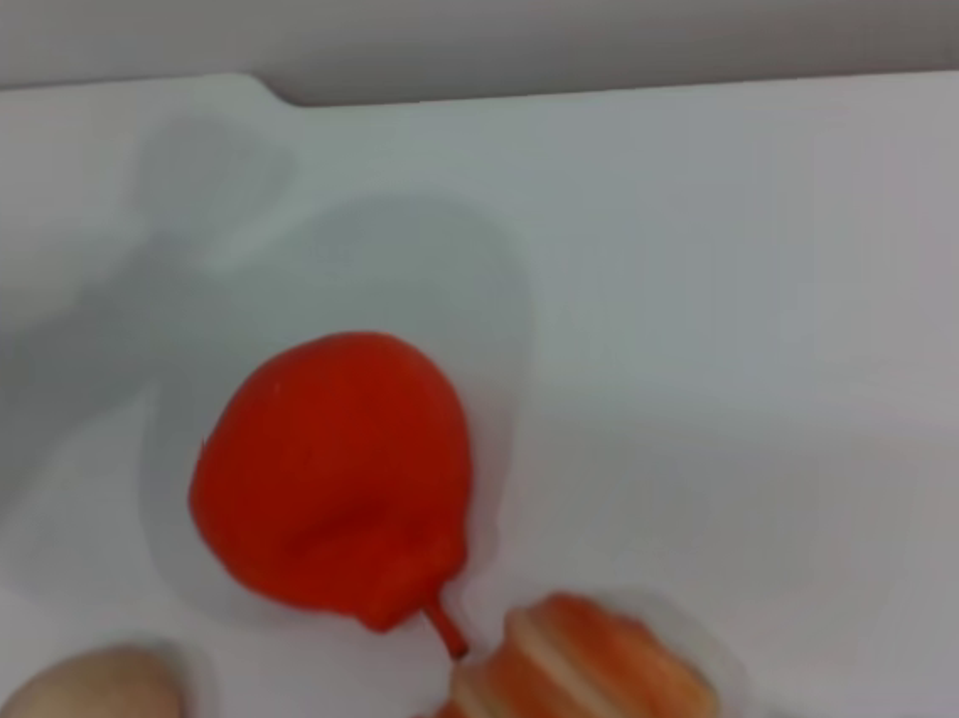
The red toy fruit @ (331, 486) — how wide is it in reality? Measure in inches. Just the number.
3.0
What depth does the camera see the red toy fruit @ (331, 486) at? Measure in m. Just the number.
0.282
